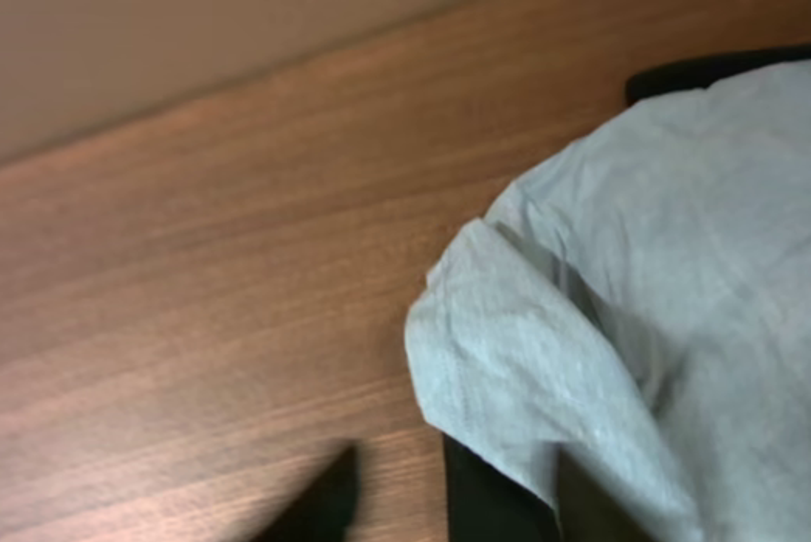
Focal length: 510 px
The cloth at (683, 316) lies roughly 18 centimetres from the fingertips.
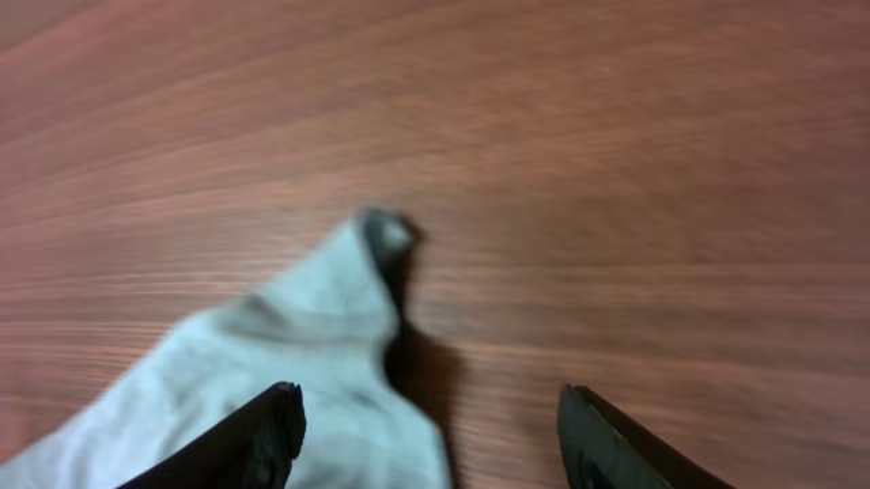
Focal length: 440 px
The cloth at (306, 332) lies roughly 9 centimetres from the fingertips.
